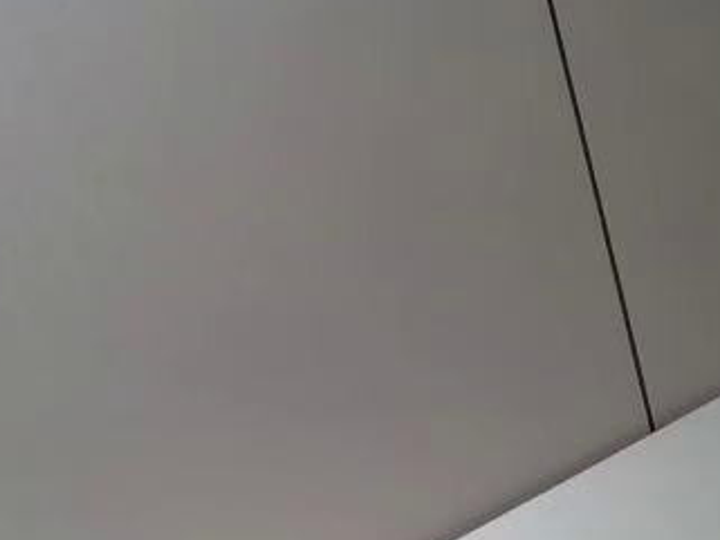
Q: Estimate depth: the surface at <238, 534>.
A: around 51.7 centimeters
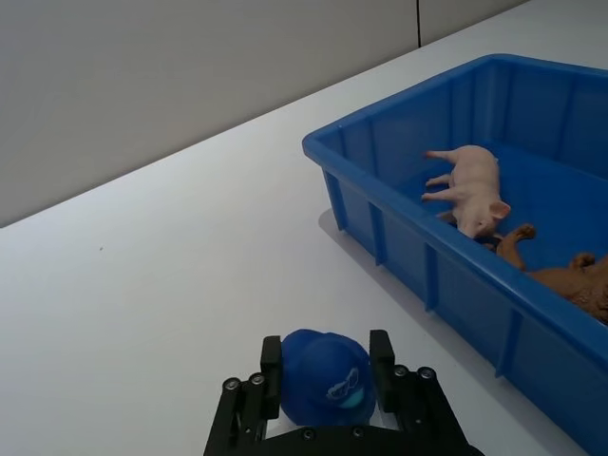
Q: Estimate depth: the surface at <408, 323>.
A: around 19.8 centimeters
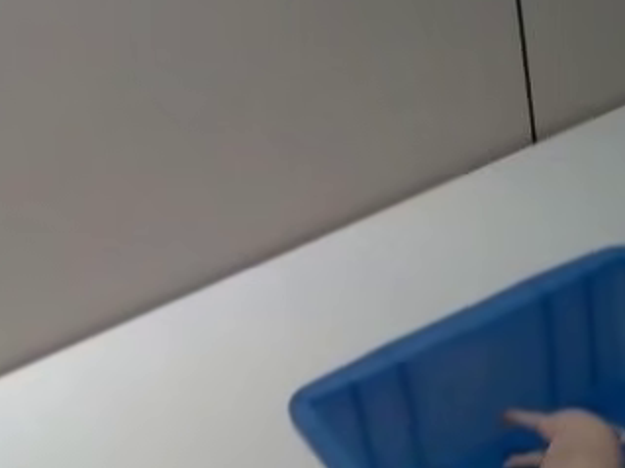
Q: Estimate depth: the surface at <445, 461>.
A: around 34.1 centimeters
